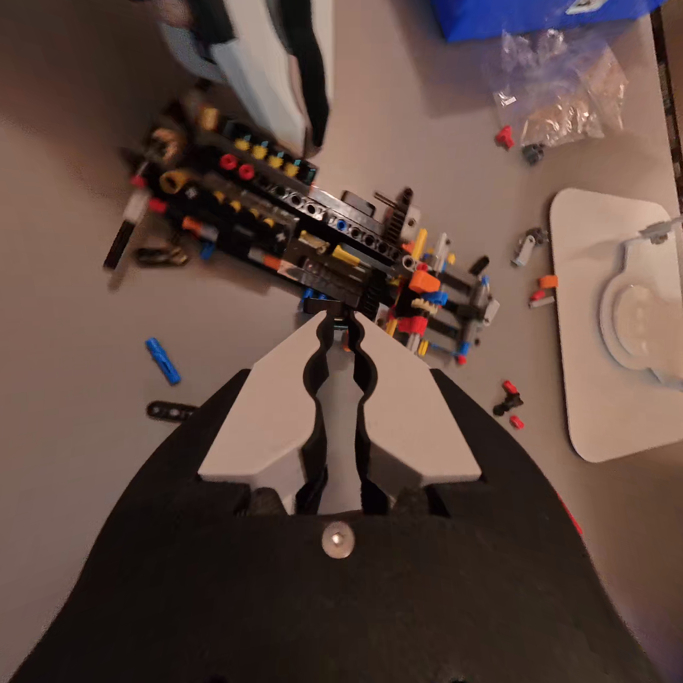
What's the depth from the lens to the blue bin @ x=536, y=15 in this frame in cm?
22 centimeters.
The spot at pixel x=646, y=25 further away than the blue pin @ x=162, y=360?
Yes.
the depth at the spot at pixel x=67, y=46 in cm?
14 centimeters.
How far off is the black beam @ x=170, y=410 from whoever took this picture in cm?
14 centimeters.
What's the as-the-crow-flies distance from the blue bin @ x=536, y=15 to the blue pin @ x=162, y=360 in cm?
36 centimeters.
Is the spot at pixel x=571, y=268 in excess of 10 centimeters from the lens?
Yes.
